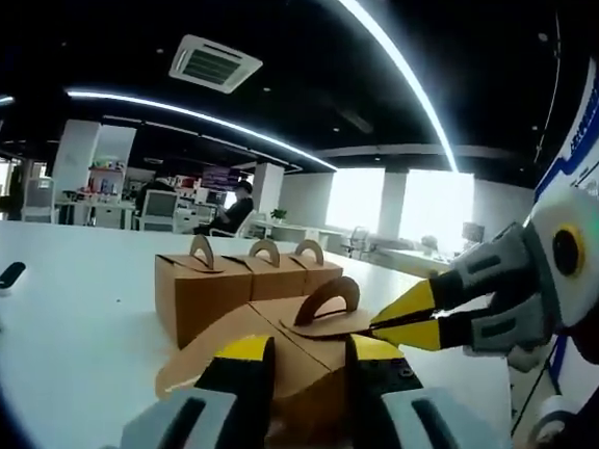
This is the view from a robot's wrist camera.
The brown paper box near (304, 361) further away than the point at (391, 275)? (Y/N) N
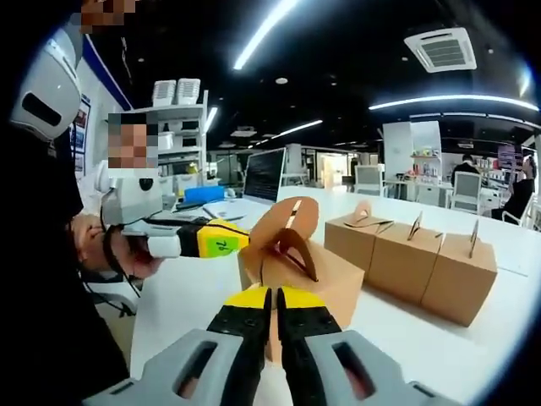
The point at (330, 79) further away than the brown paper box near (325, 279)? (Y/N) Y
